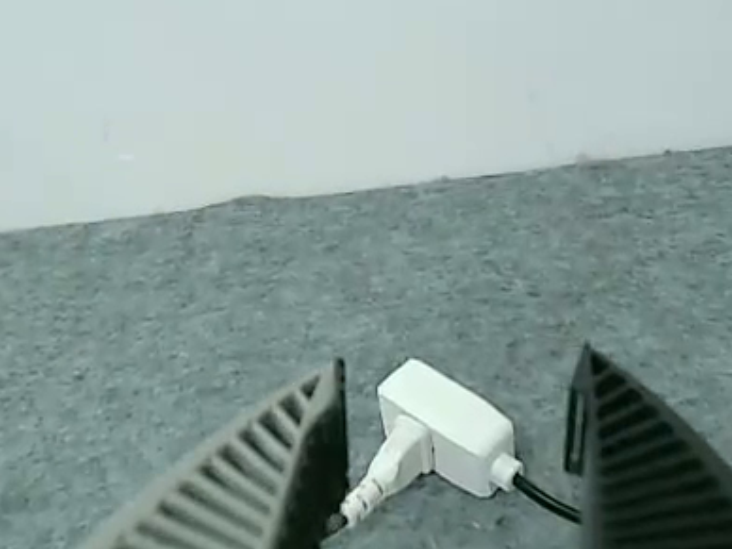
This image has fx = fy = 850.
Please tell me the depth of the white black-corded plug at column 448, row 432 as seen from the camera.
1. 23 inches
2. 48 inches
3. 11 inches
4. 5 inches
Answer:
3
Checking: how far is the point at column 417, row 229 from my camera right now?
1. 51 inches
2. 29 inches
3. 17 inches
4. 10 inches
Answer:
3
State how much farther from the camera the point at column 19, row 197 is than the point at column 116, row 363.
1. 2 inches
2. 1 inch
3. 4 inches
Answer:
3
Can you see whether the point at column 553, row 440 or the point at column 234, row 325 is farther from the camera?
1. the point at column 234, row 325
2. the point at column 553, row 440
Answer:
1
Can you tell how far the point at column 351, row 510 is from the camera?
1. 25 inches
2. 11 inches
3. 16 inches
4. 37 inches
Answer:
2
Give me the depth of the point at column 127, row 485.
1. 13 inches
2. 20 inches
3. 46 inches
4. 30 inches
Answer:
1
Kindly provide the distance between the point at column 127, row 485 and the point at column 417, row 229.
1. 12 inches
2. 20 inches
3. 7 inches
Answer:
3
